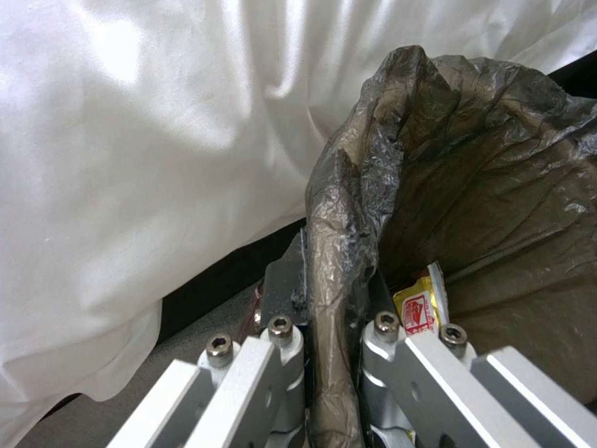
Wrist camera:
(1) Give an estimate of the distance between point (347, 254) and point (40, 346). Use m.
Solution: About 0.176 meters.
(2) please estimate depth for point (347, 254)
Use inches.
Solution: About 4.1 inches.
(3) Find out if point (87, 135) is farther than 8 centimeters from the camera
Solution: Yes.
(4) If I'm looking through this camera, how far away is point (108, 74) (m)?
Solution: About 0.138 meters.
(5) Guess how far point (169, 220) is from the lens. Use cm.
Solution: About 18.5 centimeters.
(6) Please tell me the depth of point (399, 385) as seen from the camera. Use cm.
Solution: About 9.0 centimeters.
